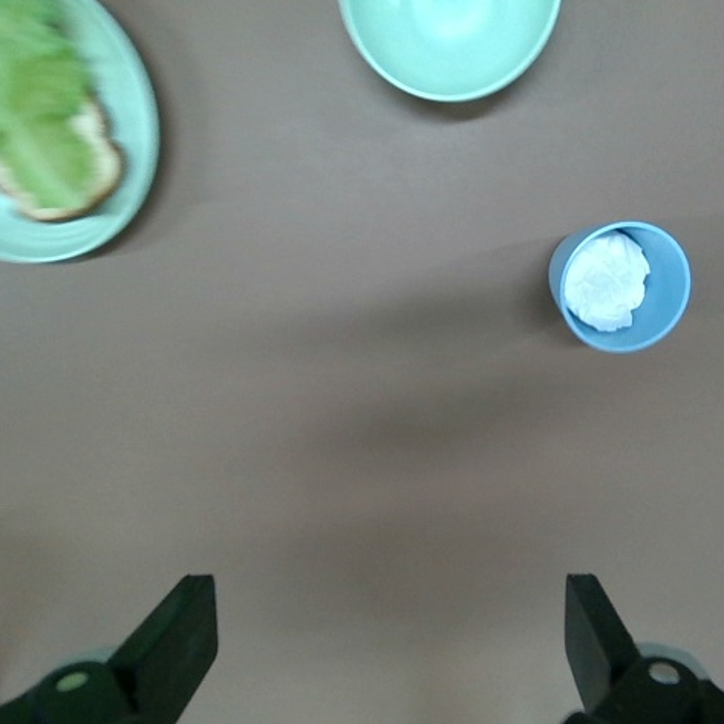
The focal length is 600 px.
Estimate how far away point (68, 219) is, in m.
0.433
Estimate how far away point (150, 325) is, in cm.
46.9
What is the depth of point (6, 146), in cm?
40.3
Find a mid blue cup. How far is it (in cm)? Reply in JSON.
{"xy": [658, 314], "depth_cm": 39.0}
